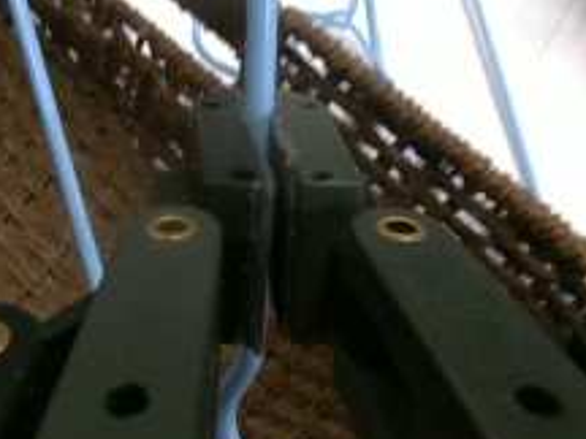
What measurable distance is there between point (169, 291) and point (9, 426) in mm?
22

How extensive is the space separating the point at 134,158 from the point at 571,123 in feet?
0.959

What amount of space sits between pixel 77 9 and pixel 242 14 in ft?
0.279

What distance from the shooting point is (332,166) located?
0.092 meters

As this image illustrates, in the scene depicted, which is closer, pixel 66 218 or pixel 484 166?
pixel 484 166

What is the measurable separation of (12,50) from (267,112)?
209 mm

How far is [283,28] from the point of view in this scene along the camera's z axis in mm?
195

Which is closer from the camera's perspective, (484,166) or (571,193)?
(484,166)

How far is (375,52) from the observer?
0.365 meters

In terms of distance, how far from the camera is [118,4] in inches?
9.08

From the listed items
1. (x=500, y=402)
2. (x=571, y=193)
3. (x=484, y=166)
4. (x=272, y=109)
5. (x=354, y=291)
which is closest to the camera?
(x=500, y=402)

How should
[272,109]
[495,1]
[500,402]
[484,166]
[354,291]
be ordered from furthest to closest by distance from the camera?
[495,1] → [484,166] → [272,109] → [354,291] → [500,402]

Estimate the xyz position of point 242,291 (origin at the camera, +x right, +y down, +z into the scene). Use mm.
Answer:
(-8, 11, 92)

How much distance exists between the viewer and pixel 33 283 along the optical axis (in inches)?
9.07

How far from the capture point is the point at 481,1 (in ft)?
1.401

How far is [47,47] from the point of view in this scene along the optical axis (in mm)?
267

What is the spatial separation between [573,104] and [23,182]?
1.168 feet

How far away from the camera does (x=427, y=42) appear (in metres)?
0.388

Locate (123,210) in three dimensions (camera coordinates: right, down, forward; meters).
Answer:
(-0.076, -0.004, 0.257)

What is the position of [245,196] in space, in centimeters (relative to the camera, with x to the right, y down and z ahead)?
(-0.7, -0.3, 8.7)

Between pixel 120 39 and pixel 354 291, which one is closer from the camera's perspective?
pixel 354 291

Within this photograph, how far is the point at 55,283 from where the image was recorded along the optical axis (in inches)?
9.21

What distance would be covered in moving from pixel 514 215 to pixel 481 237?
0.017 metres
